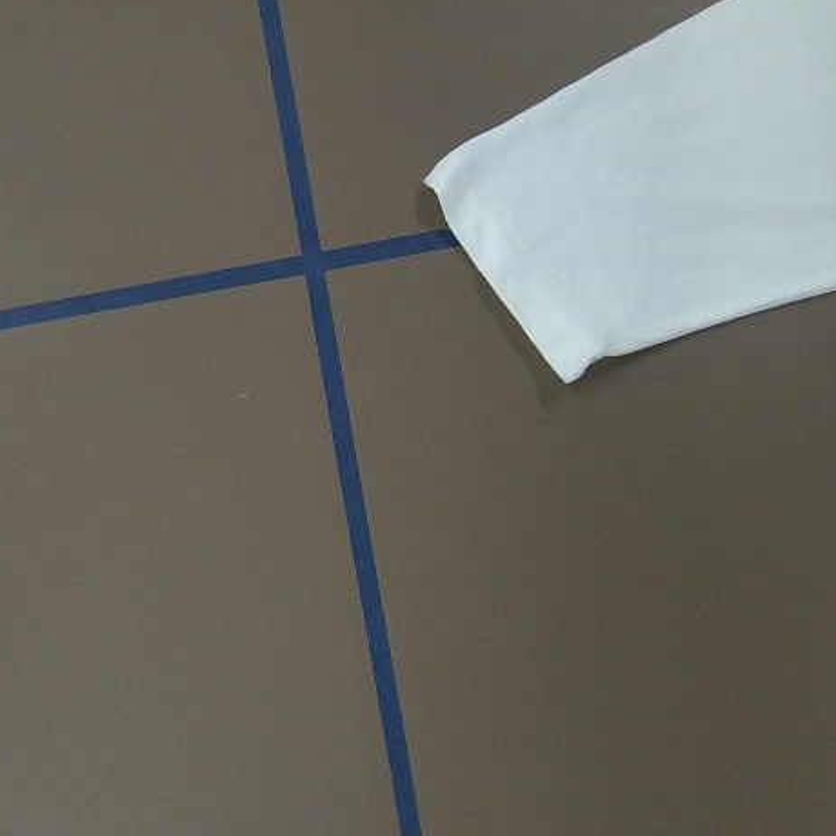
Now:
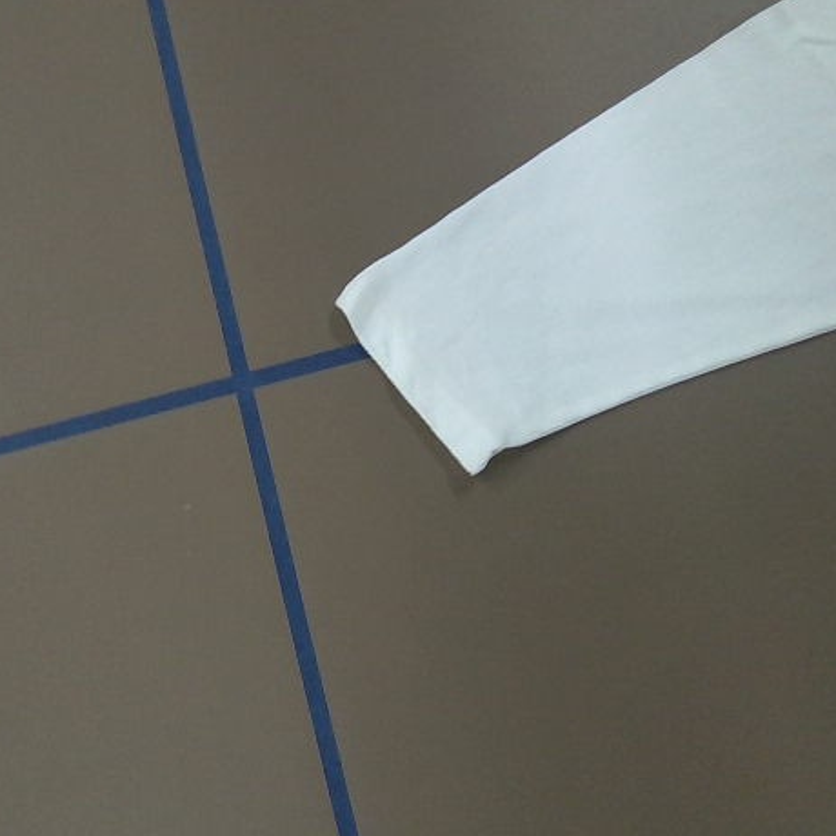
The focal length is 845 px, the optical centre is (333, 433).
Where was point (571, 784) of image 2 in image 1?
[645, 727]
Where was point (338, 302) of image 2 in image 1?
[428, 181]
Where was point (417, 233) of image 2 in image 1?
[522, 109]
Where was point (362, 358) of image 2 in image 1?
[450, 246]
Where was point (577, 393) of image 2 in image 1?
[688, 302]
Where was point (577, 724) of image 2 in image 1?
[657, 663]
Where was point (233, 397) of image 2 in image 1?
[301, 278]
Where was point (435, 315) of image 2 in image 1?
[536, 203]
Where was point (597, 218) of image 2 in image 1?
[726, 108]
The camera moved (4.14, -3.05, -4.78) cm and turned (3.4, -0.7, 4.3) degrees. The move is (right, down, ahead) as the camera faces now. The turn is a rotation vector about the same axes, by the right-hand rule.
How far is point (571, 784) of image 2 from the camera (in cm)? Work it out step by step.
Same point in image 1: (645, 727)
Lens distortion: small
With the camera's turn undone = (645, 727) rotated by (-3.4, 0.7, -4.3) degrees = (688, 760)
Parallax in x = 688 - 571 = 117 px
Pixels from centre = 688 - 333 = 355 px
Depth = (focal length · move right - pixels from centre · move ahead) / parallax = (845 · 4.14 - 355 · (-4.78)) / 117 = (3498.3 - (-1696.9)) / 117 = 5195.2 / 117 = 44.4 cm
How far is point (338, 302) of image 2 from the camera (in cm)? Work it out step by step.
Same point in image 1: (428, 181)
Lens distortion: small
With the camera's turn undone = (428, 181) rotated by (-3.4, 0.7, -4.3) degrees = (420, 228)
Parallax in x = 420 - 338 = 82 px
Pixels from centre = 420 - 333 = 87 px
Depth = (focal length · move right - pixels from centre · move ahead) / parallax = (845 · 4.14 - 87 · (-4.78)) / 82 = (3498.3 - (-415.86)) / 82 = 3914.16 / 82 = 47.7 cm
